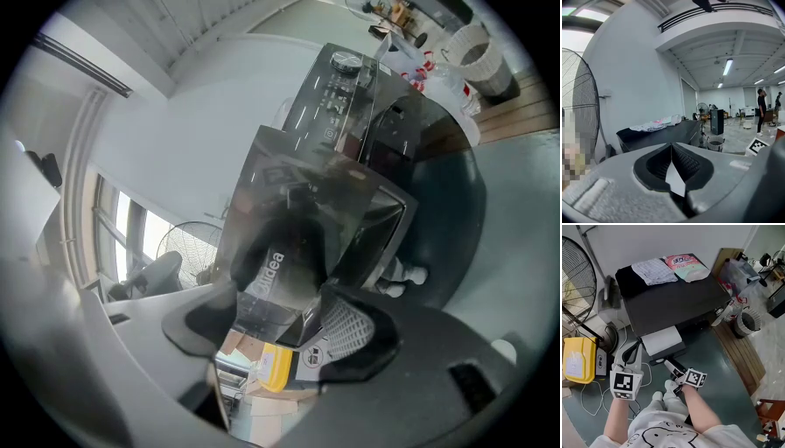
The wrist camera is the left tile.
Query: For this image, determine the depth of the point at (208,125). Measure in cm. Reply in plain English.
Result: From the lens, the point at (208,125) is about 88.8 cm away.
Query: Tell me the distance between the camera and the point at (194,167). Measure in cm. Reply in plain English.
Result: From where the picture was taken, the point at (194,167) is about 93.5 cm away.
Query: Can you tell how far the point at (238,162) is from the camera? Measure in cm. Reply in plain English.
Result: The distance between the lens and the point at (238,162) is 92.7 cm.
Query: The point at (181,148) is how far from the camera? Measure in cm. Reply in plain English.
Result: Relative to the camera, the point at (181,148) sits at a depth of 91.5 cm.
